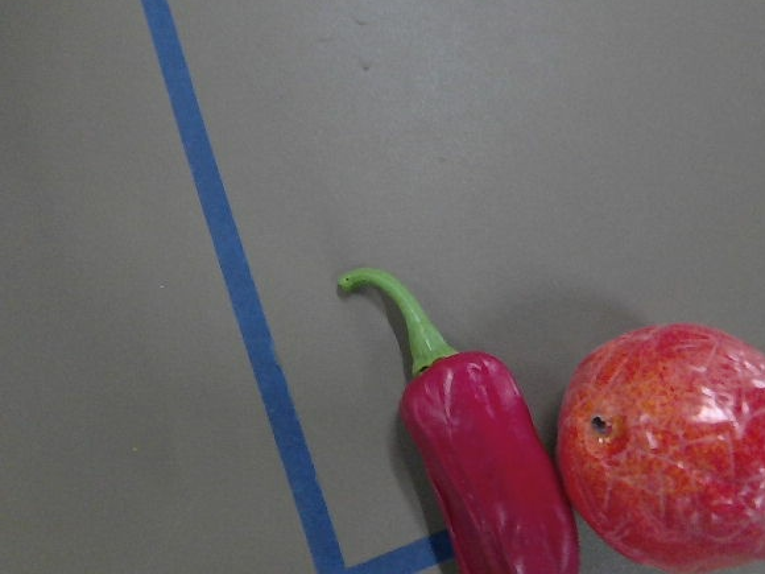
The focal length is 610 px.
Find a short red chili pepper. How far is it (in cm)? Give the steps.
Pixel: (464, 412)
Edges: (416, 441), (522, 397)
Span in pixels = √((522 - 416)² + (441 - 397)²) = 115 px
Physical span ≈ 3.8 cm
Depth = focal length × physical span / span in pixels = 610 × 3.8 / 115 = 20.2 cm
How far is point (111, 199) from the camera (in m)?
0.233
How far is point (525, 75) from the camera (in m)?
0.264
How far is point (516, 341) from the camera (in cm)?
23.9
